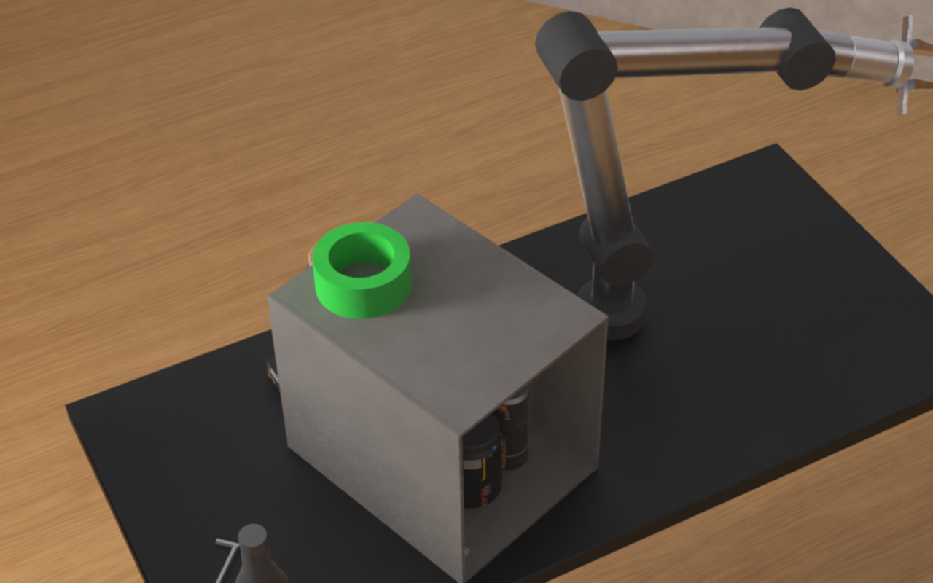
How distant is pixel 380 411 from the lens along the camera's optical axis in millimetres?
1881

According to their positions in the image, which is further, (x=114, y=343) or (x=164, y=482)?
(x=114, y=343)

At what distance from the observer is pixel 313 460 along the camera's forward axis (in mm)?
2091

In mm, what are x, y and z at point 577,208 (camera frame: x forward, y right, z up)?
(3805, 256, 191)

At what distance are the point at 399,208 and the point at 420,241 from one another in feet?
0.214

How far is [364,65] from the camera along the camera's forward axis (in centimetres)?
419.9

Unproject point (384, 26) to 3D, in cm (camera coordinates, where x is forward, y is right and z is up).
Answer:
(431.7, -21.4, 69.2)

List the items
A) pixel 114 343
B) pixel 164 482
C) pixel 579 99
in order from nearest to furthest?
pixel 579 99, pixel 164 482, pixel 114 343

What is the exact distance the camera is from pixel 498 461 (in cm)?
200.8

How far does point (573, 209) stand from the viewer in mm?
3804

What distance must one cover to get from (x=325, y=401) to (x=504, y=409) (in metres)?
0.216

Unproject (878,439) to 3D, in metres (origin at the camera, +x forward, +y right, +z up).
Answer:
(3.308, 0.825, -0.296)

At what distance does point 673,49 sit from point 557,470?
0.544 m

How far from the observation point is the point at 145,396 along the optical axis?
2191 mm

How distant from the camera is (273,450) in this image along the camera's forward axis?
2.123 meters

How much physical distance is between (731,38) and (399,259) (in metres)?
0.499

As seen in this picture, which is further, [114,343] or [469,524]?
[114,343]

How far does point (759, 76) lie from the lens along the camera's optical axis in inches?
163.29

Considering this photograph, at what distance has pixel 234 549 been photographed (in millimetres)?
2005

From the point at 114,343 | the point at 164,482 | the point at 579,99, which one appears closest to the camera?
the point at 579,99

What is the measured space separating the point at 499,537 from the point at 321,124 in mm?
2175

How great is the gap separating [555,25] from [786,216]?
2.118ft
